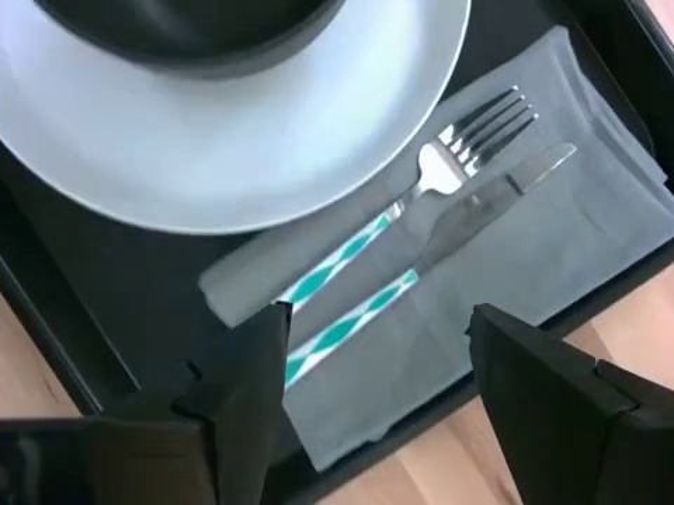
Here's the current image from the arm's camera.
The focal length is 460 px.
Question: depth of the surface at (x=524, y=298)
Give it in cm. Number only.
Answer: 23.2

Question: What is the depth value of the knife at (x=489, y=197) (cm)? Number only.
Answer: 23.9

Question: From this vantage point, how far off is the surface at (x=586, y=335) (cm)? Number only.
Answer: 25.0

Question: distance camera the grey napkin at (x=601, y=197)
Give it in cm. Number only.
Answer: 23.3

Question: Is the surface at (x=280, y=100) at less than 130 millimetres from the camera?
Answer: no

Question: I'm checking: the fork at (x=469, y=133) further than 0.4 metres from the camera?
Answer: no

